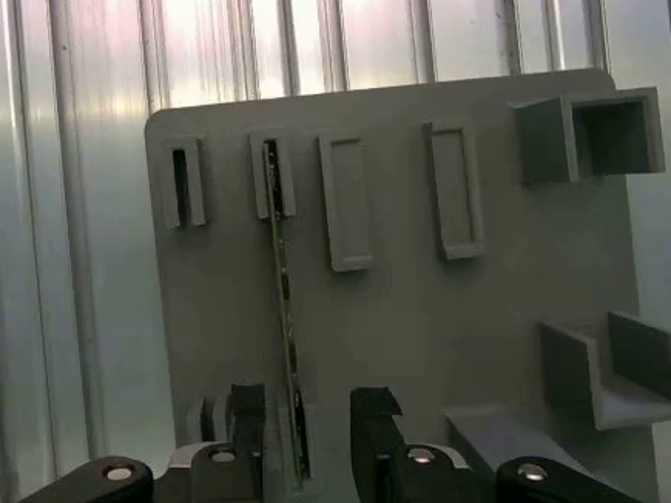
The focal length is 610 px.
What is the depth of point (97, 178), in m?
0.268
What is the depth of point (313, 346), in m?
0.261
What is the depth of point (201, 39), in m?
0.271
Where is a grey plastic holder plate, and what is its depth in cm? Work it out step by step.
Position in the image: (431, 263)
Opposite edges: (166, 329), (634, 283)
Span in the image = √((634 − 166)² + (329 − 283)²) = 470 px
True span ≈ 20.5 cm
Distance from the camera = focal length × true span / span in the image = 610 × 20.5 / 470 = 26.6 cm
